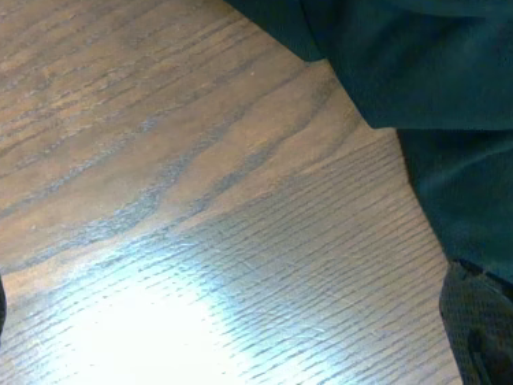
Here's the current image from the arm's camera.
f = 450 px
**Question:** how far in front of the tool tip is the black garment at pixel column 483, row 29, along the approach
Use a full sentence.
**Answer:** The axial distance from the jaws to the black garment at pixel column 483, row 29 is 13.8 centimeters.

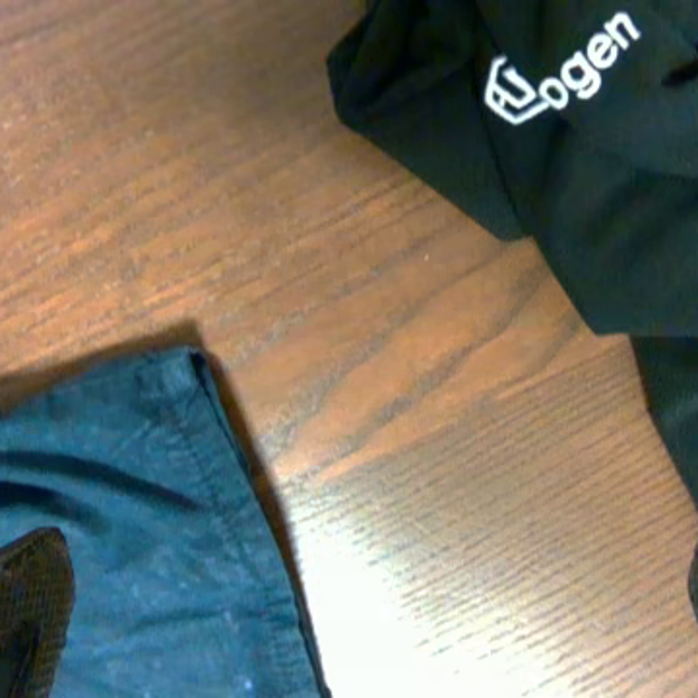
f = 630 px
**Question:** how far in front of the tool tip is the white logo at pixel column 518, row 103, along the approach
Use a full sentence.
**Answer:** The axial distance from the jaws to the white logo at pixel column 518, row 103 is 14.3 centimeters.

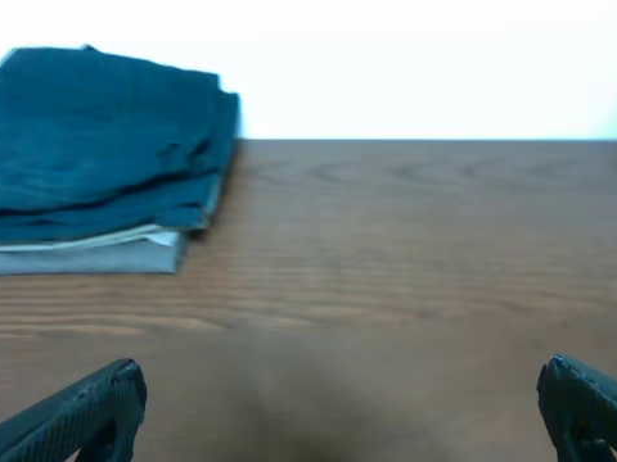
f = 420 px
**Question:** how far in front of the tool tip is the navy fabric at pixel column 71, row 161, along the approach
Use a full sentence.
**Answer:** The axial distance from the jaws to the navy fabric at pixel column 71, row 161 is 30.1 centimeters.

